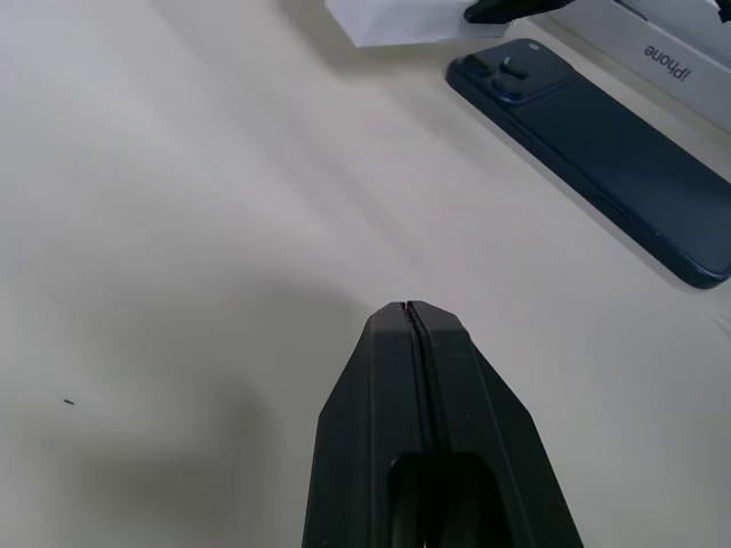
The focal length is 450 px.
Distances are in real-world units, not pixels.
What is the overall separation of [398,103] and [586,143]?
0.291 feet

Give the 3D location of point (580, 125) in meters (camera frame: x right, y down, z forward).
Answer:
(0.102, -0.072, 0.213)

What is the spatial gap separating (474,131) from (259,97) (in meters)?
0.094

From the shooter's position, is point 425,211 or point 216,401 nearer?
point 216,401

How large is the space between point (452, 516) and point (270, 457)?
6.2 centimetres

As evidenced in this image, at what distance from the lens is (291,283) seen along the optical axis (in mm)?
139

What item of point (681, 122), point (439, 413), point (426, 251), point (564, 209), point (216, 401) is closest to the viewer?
point (439, 413)

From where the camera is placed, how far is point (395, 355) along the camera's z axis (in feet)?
0.233

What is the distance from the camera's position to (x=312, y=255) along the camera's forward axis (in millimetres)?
147

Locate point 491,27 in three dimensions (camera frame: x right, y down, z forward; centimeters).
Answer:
(5.7, -11.5, 20.6)

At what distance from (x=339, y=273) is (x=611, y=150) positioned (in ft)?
0.488

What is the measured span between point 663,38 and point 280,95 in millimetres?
231

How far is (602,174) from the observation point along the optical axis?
7.73 inches

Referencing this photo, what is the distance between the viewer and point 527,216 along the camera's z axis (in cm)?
18.1

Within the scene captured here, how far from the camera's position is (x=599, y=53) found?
0.279 meters

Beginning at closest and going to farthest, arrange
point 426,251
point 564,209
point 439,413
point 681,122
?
1. point 439,413
2. point 426,251
3. point 564,209
4. point 681,122

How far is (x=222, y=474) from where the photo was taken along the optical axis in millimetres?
106

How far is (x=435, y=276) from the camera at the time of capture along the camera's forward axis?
15.2 centimetres

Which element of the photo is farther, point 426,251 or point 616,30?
point 616,30

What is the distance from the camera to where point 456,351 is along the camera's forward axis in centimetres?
7.1

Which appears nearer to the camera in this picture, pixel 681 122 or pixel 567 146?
pixel 567 146

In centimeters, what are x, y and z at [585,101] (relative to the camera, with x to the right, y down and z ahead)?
(11.0, -8.9, 22.6)

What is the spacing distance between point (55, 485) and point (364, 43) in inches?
7.08
